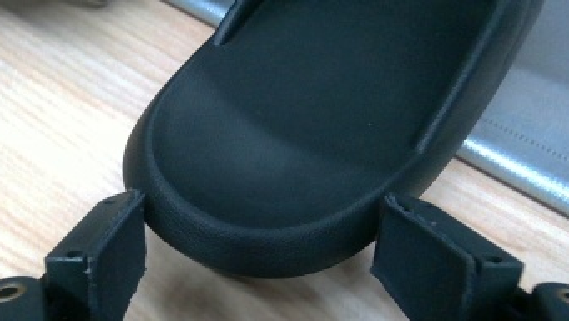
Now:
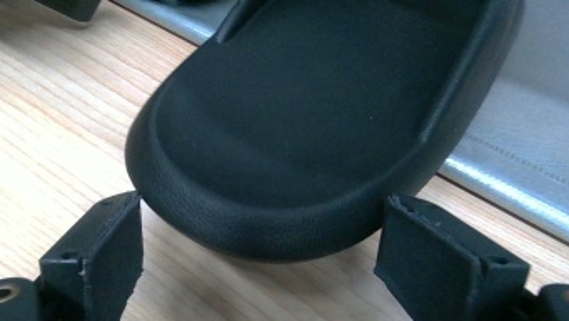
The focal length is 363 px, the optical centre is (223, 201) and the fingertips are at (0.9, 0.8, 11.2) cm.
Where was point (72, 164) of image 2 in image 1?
[90, 134]
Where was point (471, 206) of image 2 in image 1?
[480, 183]
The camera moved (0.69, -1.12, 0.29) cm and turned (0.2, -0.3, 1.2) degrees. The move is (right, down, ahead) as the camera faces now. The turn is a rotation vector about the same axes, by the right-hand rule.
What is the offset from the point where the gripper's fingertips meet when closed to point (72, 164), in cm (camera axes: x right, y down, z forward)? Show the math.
Same point in image 1: (90, 134)
Lens distortion: small
Corrected for the turn = (90, 134) rotated by (-0.2, 0.3, -1.2) degrees = (91, 138)
Disparity in y = 138 - 164 = -26 px
Pixels from centre = 138 - 201 = -63 px
Depth = (focal length · move down - pixels from centre · move ahead) / disparity = (363 · (-1.12) - (-63) · 0.29) / (-26) = (-406.56 - (-18.27)) / (-26) = -388.29 / (-26) = 14.9 cm
Right of the camera = (x - centre x) · depth / focal length = (72 - 223) · 14.9 / 363 = -6.2 cm
Down from the camera = (y - centre y) · depth / focal length = (164 - 201) · 14.9 / 363 = -1.5 cm
Offset = (right, down, depth) - fingertips = (-6.2, -1.5, 14.9) - (0.9, 0.8, 11.2) = (-7.1, -2.3, 3.7) cm
Would closing now pinch that exact spot? no
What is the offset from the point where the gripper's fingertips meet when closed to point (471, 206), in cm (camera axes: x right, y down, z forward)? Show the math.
Same point in image 1: (480, 183)
Lens distortion: small
Corrected for the turn = (480, 183) rotated by (-0.2, 0.3, -1.2) degrees = (482, 179)
Disparity in y = 179 - 206 = -27 px
Pixels from centre = 179 - 201 = -22 px
Depth = (focal length · move down - pixels from centre · move ahead) / disparity = (363 · (-1.12) - (-22) · 0.29) / (-27) = (-406.56 - (-6.38)) / (-27) = -400.18 / (-27) = 14.8 cm
Right of the camera = (x - centre x) · depth / focal length = (471 - 223) · 14.8 / 363 = 10.1 cm
Down from the camera = (y - centre y) · depth / focal length = (206 - 201) · 14.8 / 363 = 0.2 cm
Offset = (right, down, depth) - fingertips = (10.1, 0.2, 14.8) - (0.9, 0.8, 11.2) = (9.2, -0.6, 3.6) cm
Would closing now pinch that exact spot? no
